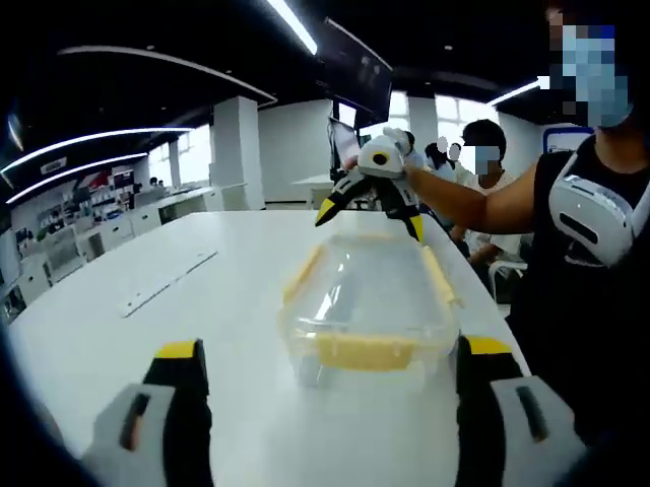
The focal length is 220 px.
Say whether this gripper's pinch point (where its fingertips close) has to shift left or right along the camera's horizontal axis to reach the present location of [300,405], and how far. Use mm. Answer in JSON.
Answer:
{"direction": "left", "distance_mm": 23}

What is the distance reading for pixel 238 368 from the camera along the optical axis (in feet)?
0.59

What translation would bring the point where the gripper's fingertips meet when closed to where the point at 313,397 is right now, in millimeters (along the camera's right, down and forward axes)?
(-12, 87, 30)

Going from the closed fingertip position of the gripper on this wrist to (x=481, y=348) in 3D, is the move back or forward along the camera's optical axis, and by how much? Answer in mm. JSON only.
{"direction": "back", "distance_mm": 52}

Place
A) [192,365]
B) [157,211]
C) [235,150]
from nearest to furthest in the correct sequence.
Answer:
1. [192,365]
2. [157,211]
3. [235,150]

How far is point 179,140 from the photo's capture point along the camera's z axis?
4564 millimetres

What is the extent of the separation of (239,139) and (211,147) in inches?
56.41

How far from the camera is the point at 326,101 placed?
412.7cm

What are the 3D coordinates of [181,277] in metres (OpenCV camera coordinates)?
(-0.305, 0.071, 0.358)

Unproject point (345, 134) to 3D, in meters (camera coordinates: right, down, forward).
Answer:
(0.076, -0.526, 0.943)

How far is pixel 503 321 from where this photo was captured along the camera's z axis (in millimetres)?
207

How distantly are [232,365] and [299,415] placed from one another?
92 millimetres

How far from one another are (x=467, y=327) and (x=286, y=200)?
5.18m

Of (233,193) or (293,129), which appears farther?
(293,129)

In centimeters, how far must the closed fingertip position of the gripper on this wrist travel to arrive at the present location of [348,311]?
15.5

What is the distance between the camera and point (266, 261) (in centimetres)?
42.7

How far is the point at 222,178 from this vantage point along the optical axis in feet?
12.84

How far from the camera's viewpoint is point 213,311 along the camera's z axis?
0.875 ft

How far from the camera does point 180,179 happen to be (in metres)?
4.96

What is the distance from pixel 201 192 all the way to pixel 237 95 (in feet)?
7.86

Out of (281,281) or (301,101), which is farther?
(301,101)

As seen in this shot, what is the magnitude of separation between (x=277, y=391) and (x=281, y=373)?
0.071 feet

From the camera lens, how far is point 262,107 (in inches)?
170.47

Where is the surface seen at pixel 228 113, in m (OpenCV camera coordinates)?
(-2.079, -2.644, 3.415)

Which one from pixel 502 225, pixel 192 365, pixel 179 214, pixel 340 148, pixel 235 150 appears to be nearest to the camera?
pixel 192 365

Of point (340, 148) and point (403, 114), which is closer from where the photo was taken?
point (340, 148)

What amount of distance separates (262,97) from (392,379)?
521.2cm
